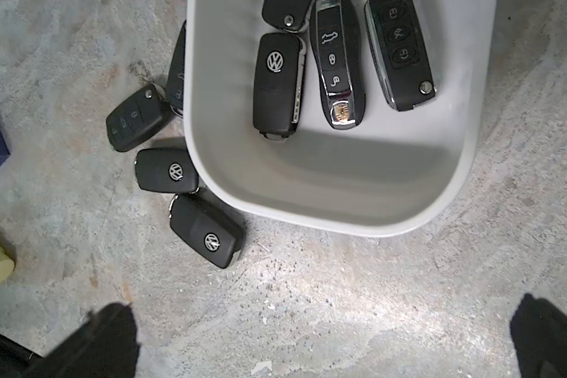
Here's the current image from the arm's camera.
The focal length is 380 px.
the storage box near <334, 218> separation from fingertips:
4.3 inches.
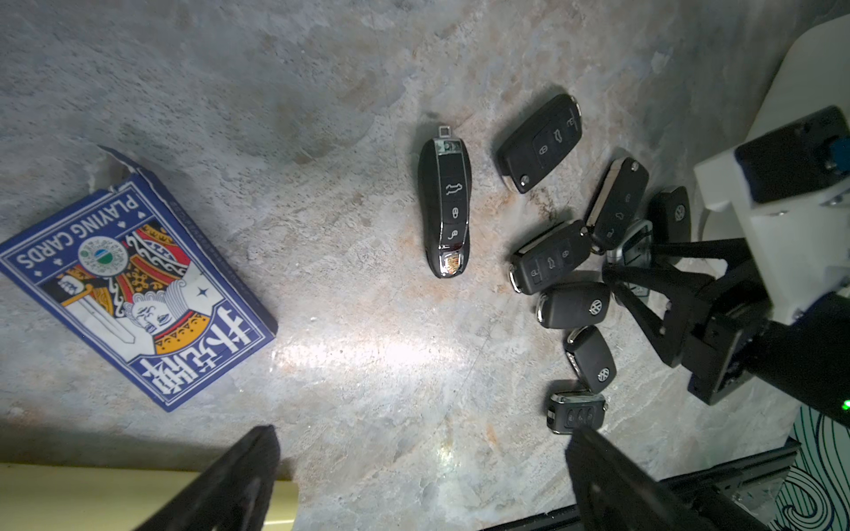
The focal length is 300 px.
the blue playing-card box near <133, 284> separation from fingertips:
5.2 inches.
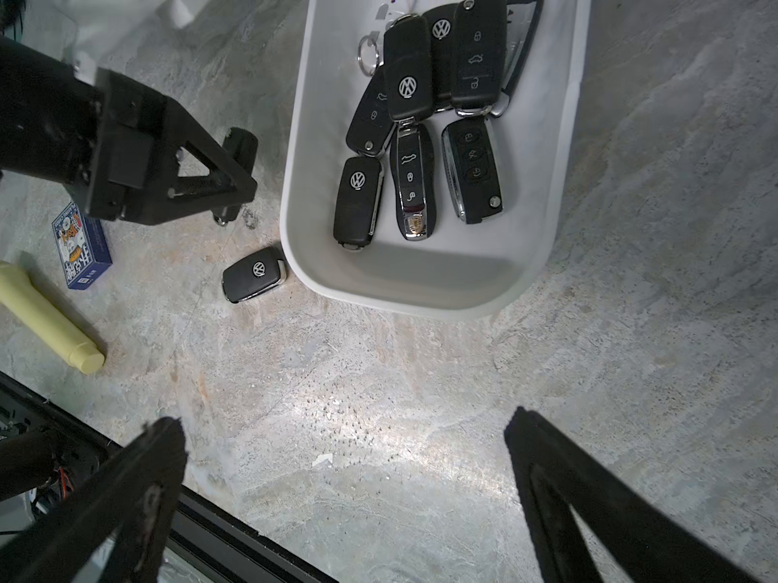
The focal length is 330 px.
the storage box near <296, 151> separation from fingertips:
7.9 inches.
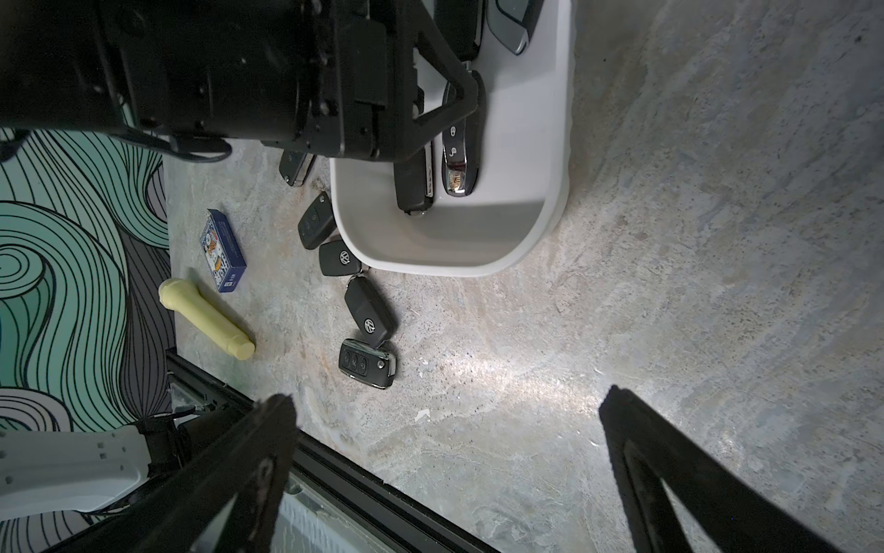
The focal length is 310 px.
the white box near <560, 144> separation from fingertips:
5.2 inches.
